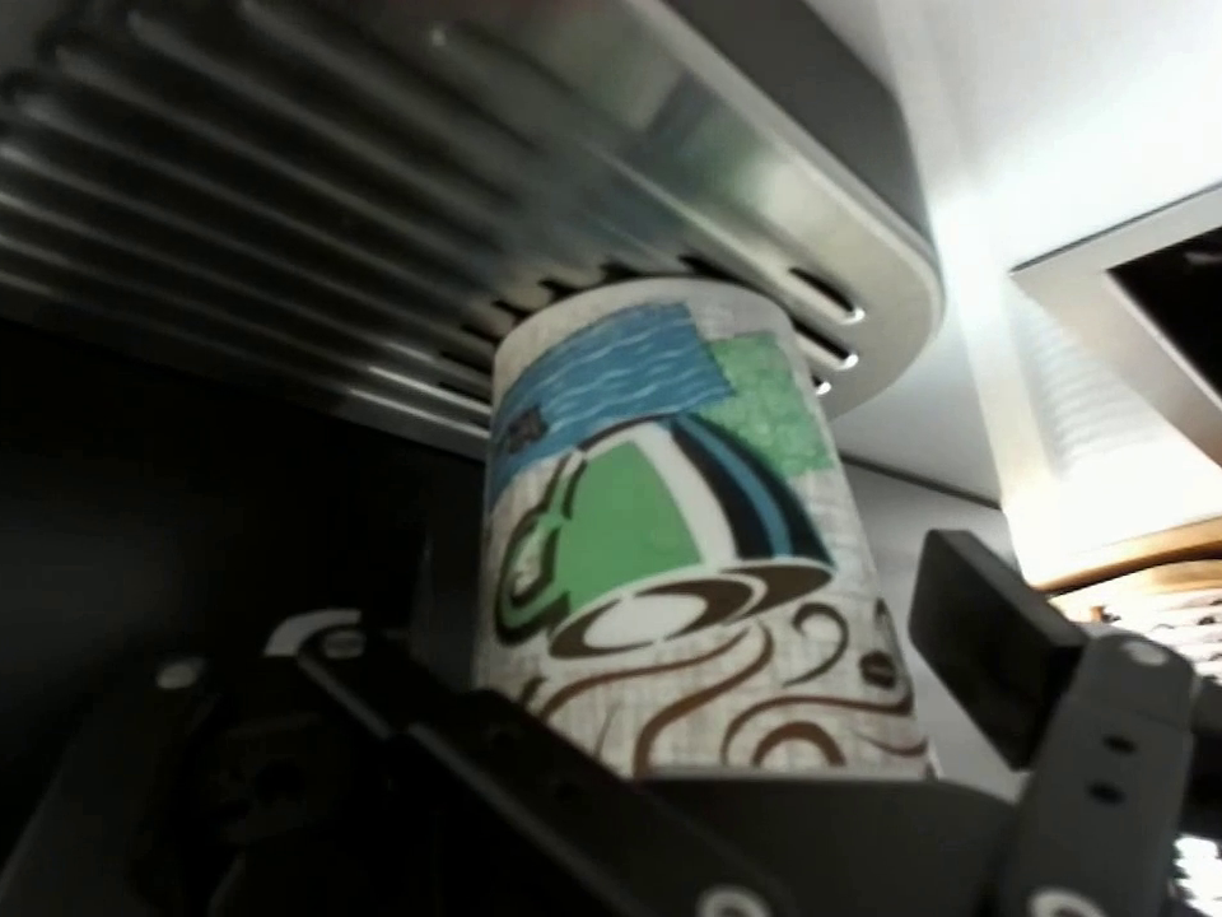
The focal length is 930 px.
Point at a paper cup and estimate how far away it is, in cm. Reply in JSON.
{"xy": [685, 622], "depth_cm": 13.3}
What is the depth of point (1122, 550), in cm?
49.6
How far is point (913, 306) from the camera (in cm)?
17.7
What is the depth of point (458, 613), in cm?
22.1
